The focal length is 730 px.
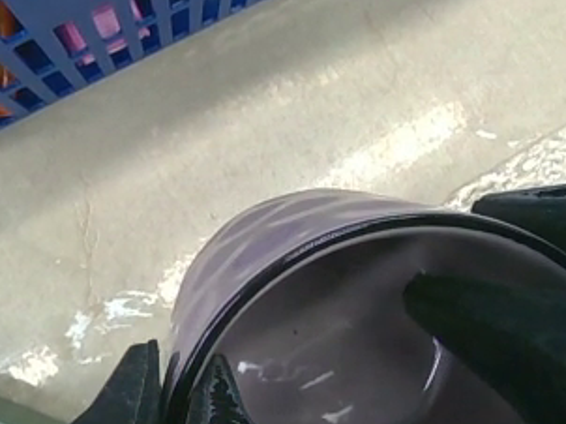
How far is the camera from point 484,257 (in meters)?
0.14

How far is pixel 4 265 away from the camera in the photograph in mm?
335

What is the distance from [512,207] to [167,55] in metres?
0.25

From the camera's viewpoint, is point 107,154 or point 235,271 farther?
point 107,154

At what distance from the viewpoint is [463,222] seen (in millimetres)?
123

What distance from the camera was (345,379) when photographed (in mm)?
188

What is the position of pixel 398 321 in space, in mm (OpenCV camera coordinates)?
(29, 28, 188)

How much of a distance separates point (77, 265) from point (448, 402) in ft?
0.69

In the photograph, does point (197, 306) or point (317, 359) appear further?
point (317, 359)

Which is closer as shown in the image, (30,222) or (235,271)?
(235,271)

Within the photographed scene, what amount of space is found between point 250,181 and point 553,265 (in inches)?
9.31

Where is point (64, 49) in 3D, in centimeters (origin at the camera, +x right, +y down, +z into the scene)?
(-8.6, -6.3, 28.2)

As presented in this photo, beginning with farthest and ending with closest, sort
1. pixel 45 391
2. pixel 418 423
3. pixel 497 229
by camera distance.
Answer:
pixel 45 391, pixel 418 423, pixel 497 229

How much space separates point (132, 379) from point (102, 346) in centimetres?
22.7

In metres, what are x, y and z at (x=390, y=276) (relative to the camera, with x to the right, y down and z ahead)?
(0.026, 0.016, 0.182)

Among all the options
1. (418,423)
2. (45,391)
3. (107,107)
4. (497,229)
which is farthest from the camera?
(107,107)

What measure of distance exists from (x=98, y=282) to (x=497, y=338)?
25.0cm

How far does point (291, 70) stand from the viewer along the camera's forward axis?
1.197 ft

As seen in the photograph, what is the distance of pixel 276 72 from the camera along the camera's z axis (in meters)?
0.36

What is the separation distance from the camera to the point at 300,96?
1.191ft

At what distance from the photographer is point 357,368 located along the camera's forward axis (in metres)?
0.19

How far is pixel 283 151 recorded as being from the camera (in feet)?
1.17

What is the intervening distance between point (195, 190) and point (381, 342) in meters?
0.18
